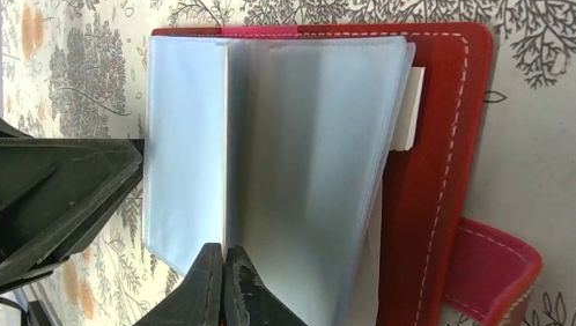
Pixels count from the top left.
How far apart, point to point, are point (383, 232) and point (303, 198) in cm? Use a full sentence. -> From point (383, 232) to point (303, 198) it is 2.6 centimeters.
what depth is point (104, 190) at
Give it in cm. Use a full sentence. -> The depth of point (104, 190) is 20.6 centimeters.
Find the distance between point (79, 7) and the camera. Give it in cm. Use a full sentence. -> Judging by eye, point (79, 7) is 30.9 centimeters from the camera.
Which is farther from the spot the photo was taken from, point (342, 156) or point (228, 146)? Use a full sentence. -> Comparing point (342, 156) with point (228, 146), the object at greater depth is point (228, 146).
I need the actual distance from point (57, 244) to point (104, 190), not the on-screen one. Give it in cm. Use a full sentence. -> Taking depth into account, point (57, 244) and point (104, 190) are 3.4 centimeters apart.
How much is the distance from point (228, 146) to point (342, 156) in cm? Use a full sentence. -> The distance from point (228, 146) to point (342, 156) is 5.0 centimeters.
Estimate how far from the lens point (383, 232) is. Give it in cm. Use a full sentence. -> The range from the camera to point (383, 232) is 13.0 centimeters.
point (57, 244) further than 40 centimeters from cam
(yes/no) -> no
